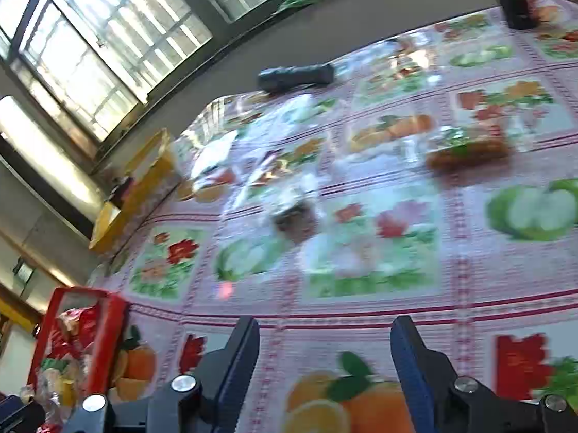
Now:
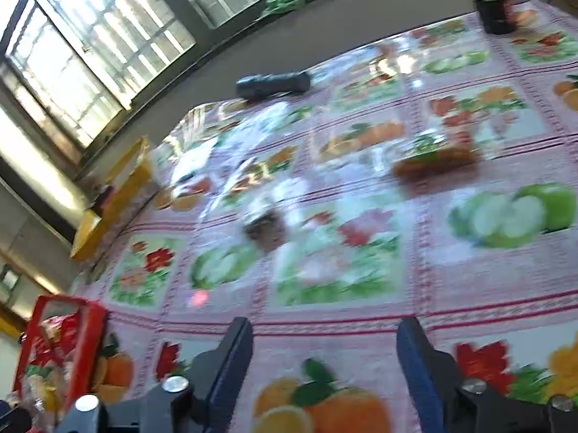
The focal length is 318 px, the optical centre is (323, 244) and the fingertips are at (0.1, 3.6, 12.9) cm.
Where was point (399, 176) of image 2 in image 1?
[433, 168]
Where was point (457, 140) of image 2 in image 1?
[488, 134]
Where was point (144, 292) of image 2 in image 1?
[167, 284]
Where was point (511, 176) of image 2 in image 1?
[543, 170]
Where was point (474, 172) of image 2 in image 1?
[506, 165]
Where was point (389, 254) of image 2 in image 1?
[425, 245]
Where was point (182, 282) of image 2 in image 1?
[206, 274]
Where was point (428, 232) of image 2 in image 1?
[464, 224]
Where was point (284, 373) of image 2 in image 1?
[318, 366]
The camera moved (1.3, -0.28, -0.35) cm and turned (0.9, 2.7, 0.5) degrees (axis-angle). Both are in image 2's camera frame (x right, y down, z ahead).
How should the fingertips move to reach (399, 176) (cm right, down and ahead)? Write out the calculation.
Same point in image 1: (433, 168)
Lens distortion: too large to triangulate
Depth by eye ~ 23.2 cm
Right of the camera ~ 5.8 cm
Down from the camera ~ -5.2 cm
From the fingertips = (right, down, depth) - fingertips = (5.8, -5.2, 23.2) - (0.1, 3.6, 12.9) = (5.7, -8.8, 10.3) cm
Would the fingertips close on that exact spot? no
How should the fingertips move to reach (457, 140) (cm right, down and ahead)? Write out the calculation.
Same point in image 1: (488, 134)
Lens distortion: too large to triangulate
Depth by eye ~ 20.7 cm
Right of the camera ~ 9.7 cm
Down from the camera ~ -7.5 cm
From the fingertips = (right, down, depth) - fingertips = (9.7, -7.5, 20.7) - (0.1, 3.6, 12.9) = (9.6, -11.1, 7.8) cm
Would the fingertips close on that exact spot? no
